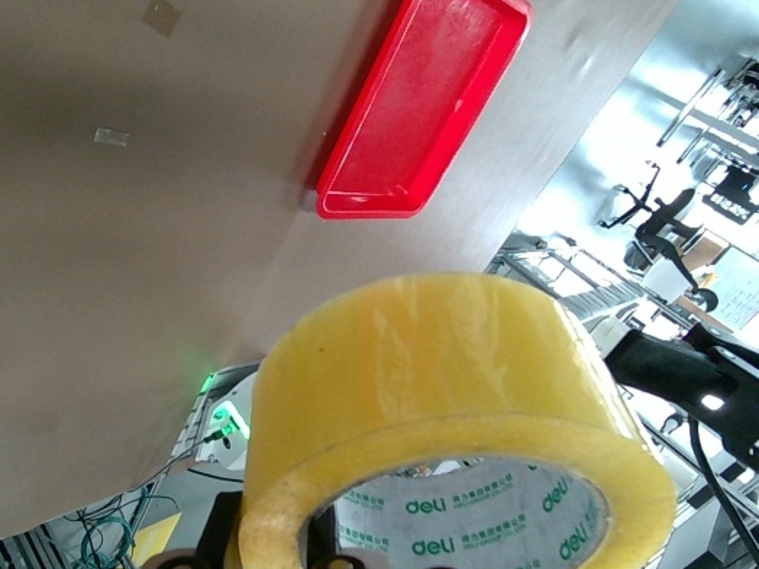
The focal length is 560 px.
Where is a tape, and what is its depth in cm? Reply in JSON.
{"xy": [443, 407], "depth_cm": 11.2}
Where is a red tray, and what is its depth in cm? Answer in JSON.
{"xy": [459, 26], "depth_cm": 73.2}
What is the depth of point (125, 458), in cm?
90.5
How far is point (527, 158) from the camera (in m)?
1.168
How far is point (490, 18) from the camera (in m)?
0.761
